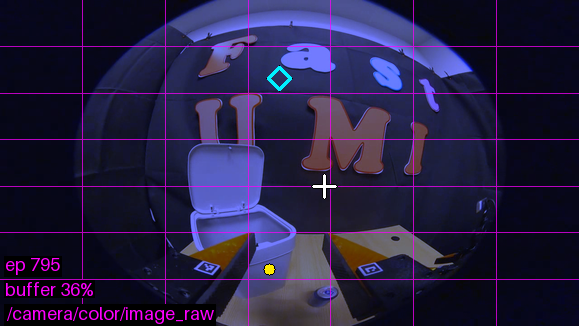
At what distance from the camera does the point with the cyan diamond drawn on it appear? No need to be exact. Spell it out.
nineteen inches
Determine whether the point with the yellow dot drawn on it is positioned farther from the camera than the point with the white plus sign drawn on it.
no
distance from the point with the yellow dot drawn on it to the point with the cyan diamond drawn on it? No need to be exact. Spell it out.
twenty-eight inches
